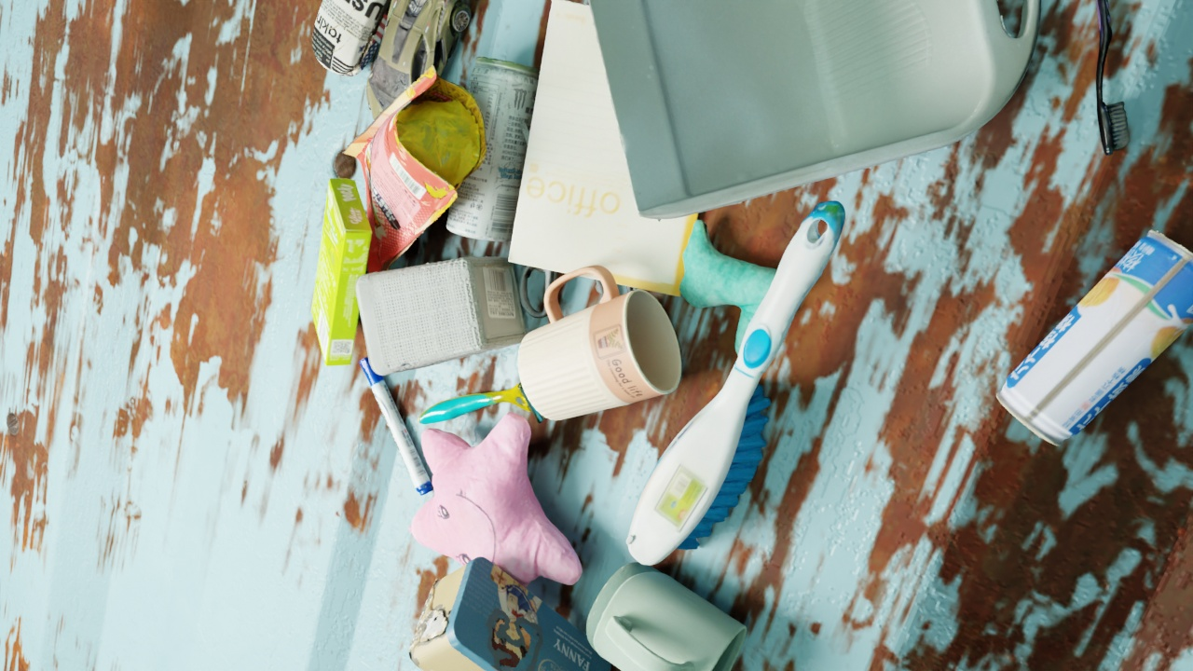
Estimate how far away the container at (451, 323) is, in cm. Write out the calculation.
Endpoints: (361, 327), (518, 296)
Physical size ≈ 14.0 cm
Apparent size = √((518 − 361)² + (327 − 296)²) = 160 px
Focal length ≈ 860 px
Depth = focal length × physical size ÷ apparent size = 860 × 14.0 ÷ 160 = 75.2 cm
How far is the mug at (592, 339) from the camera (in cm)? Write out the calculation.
Endpoints: (518, 350), (680, 349)
Physical size ≈ 12.9 cm
Apparent size = √((680 − 518)² + (350 − 349)²) = 162 px
Depth = focal length × physical size ÷ apparent size = 860 × 12.9 ÷ 162 = 68.5 cm
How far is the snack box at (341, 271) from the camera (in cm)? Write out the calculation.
Endpoints: (352, 180), (329, 365)
Physical size ≈ 17.3 cm
Apparent size = √((352 − 329)² + (365 − 180)²) = 186 px
Depth = focal length × physical size ÷ apparent size = 860 × 17.3 ÷ 186 = 80.0 cm
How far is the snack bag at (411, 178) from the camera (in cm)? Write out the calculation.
Endpoints: (431, 68), (369, 272)
Physical size ≈ 18.3 cm
Apparent size = √((431 − 369)² + (272 − 68)²) = 213 px
Depth = focal length × physical size ÷ apparent size = 860 × 18.3 ÷ 213 = 73.9 cm
